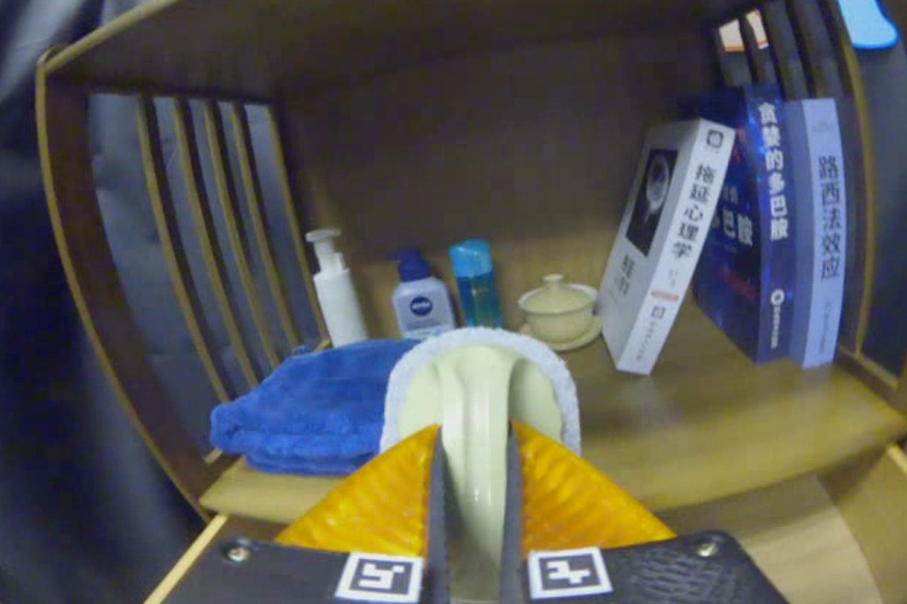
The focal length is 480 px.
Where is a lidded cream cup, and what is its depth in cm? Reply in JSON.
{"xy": [559, 309], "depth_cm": 45.0}
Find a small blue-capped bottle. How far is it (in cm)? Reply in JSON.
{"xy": [422, 300], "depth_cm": 49.5}
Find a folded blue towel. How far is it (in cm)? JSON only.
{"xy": [309, 409], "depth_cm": 31.4}
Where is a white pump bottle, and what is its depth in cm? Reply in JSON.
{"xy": [335, 283], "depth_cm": 49.7}
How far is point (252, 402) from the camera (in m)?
0.33
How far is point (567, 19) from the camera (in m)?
0.40
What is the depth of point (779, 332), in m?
0.35
